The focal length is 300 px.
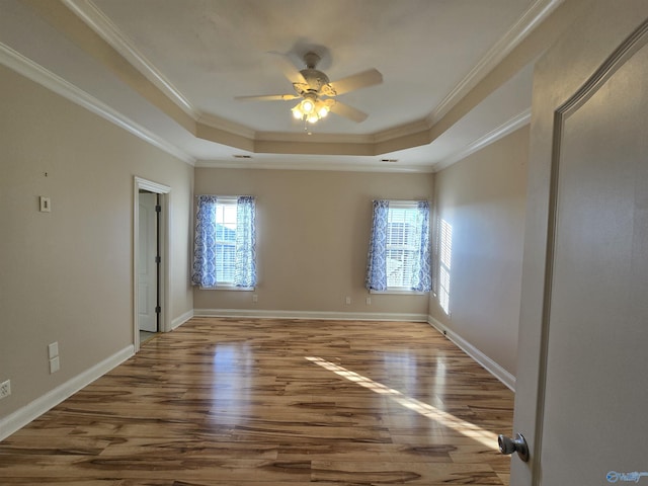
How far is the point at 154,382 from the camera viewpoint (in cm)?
282

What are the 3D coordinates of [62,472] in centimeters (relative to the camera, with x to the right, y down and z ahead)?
(-156, 137, 177)

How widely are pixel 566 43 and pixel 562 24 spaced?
52.0 inches

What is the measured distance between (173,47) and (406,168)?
12.0 feet

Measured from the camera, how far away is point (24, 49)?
1894mm

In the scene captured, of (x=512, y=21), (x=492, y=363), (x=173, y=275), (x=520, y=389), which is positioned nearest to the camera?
(x=520, y=389)

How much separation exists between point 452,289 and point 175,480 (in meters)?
3.74

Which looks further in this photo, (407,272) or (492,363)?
(407,272)

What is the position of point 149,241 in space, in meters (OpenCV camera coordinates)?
(-2.46, -0.02, 4.18)

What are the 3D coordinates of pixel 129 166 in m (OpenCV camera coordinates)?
(-2.15, -0.84, 3.29)

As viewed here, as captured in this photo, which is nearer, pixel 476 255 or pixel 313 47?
pixel 313 47

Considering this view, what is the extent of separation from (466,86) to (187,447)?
355 cm

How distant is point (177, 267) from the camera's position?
446 cm

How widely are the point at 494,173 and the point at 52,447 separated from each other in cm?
438

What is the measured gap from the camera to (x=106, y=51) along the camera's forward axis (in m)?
2.10

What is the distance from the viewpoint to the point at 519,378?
887mm

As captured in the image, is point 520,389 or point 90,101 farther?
point 90,101

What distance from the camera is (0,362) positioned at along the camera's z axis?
1962 millimetres

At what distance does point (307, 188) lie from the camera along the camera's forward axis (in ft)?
16.1

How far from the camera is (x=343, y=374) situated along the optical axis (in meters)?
3.06

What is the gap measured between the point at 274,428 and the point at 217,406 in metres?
0.58

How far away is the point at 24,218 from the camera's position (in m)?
2.11

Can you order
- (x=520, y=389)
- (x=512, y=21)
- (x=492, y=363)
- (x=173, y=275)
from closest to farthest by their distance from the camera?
1. (x=520, y=389)
2. (x=512, y=21)
3. (x=492, y=363)
4. (x=173, y=275)
